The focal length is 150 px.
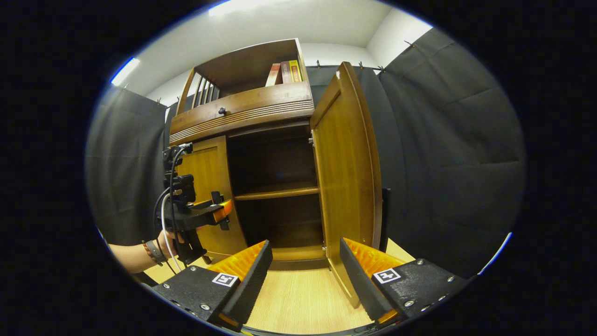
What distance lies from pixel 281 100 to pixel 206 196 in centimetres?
45.7

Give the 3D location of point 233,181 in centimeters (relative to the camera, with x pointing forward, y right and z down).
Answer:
(47.6, -22.7, 3.9)

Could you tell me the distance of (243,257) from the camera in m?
0.10

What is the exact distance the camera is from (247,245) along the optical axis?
470 mm

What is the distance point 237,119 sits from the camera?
43.5 cm

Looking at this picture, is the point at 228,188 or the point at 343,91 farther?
the point at 228,188

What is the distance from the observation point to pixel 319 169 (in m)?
0.41

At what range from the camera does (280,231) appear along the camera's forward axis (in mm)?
766

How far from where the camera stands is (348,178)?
20.5cm

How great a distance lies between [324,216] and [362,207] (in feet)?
0.91

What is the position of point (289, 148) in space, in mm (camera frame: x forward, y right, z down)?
(843, -60, -152)

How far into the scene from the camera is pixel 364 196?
0.15 meters

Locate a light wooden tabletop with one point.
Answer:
(298, 303)

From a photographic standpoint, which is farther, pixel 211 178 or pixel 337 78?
pixel 211 178

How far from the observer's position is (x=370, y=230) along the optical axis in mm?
137

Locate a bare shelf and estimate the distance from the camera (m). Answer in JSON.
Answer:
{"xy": [277, 190], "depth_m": 0.509}

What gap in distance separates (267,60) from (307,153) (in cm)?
70.9

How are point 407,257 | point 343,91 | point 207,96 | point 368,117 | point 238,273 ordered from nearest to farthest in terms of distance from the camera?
point 238,273 < point 368,117 < point 343,91 < point 407,257 < point 207,96

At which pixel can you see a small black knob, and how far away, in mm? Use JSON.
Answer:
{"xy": [222, 111], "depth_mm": 415}

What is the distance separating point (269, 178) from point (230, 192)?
0.40 m
